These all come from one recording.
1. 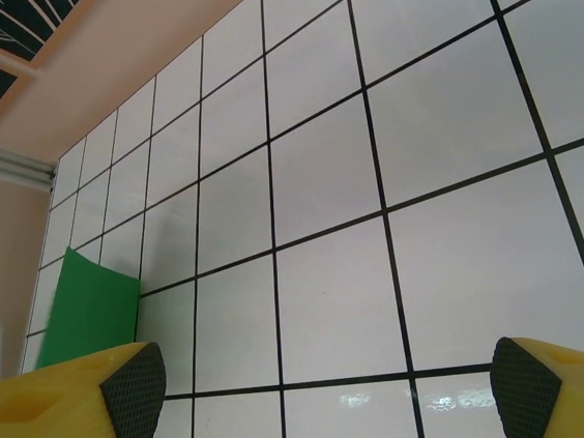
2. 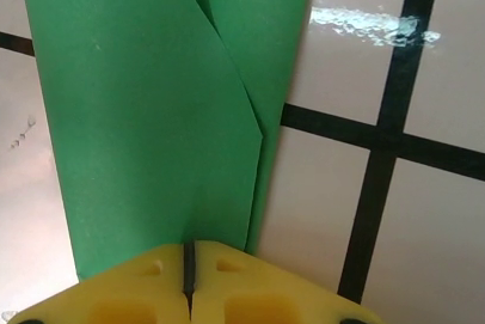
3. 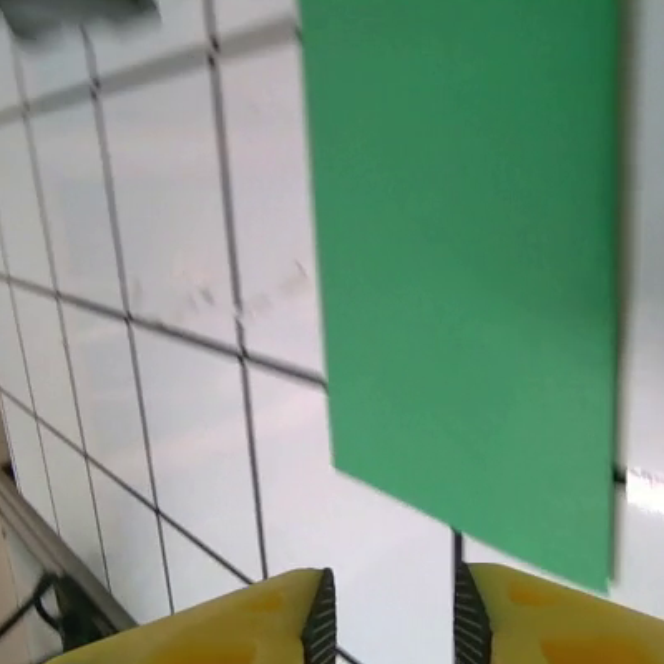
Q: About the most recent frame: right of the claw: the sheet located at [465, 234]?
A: Yes.
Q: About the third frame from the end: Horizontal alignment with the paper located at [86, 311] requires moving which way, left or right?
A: Left.
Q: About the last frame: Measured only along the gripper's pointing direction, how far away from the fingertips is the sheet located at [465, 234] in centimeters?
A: Approx. 7.8cm.
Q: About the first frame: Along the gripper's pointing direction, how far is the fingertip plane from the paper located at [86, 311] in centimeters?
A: Approx. 22.8cm.
